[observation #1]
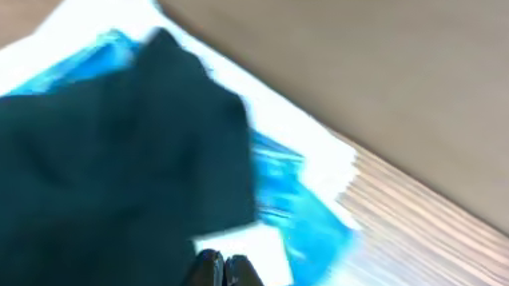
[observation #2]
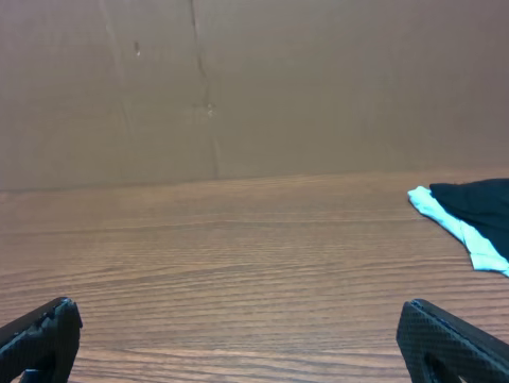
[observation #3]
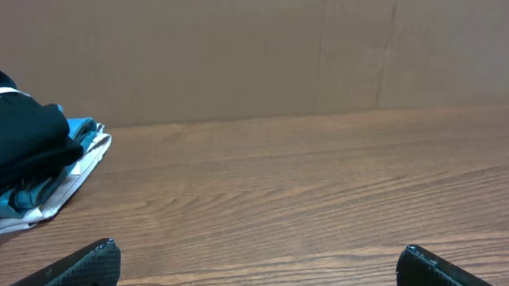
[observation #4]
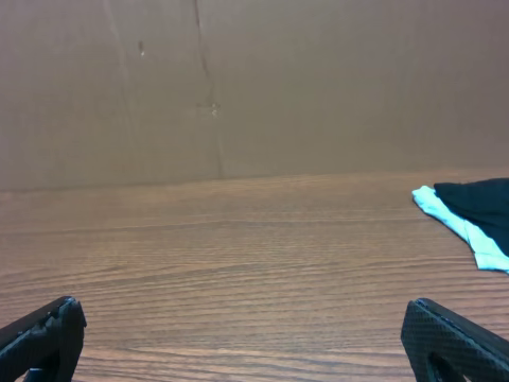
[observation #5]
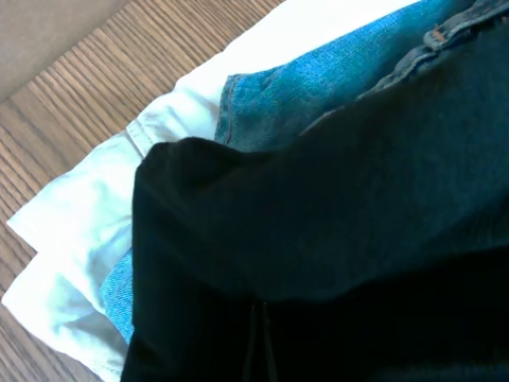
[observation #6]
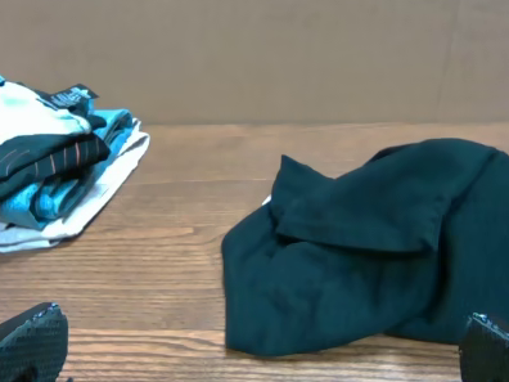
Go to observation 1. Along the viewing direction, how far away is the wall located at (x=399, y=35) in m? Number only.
0.259
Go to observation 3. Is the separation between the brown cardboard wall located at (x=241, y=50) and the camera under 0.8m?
yes
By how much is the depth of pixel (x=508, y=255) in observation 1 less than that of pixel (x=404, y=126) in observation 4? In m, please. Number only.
0.206
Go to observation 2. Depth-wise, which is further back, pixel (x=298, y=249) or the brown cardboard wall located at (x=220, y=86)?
brown cardboard wall located at (x=220, y=86)
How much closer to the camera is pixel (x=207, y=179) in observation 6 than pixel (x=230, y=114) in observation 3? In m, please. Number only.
0.140
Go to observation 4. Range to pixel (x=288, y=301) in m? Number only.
0.352
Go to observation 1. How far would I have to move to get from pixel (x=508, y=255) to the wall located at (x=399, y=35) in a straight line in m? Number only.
0.231
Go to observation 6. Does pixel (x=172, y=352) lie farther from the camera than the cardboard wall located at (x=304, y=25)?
no
